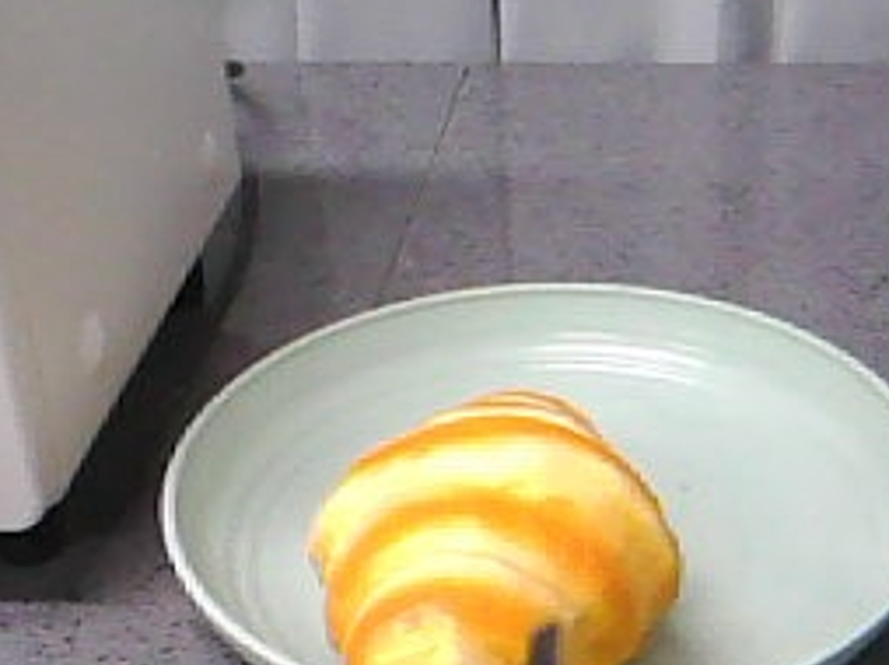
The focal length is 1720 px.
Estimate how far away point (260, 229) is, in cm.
63.3
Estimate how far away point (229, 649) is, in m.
0.426
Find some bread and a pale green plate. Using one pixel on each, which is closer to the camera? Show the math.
Bread: pixel (484, 526), depth ≈ 35.8 cm
Pale green plate: pixel (789, 463), depth ≈ 46.7 cm
Comparison: 35.8 < 46.7
Closer: bread
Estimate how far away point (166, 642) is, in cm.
42.9
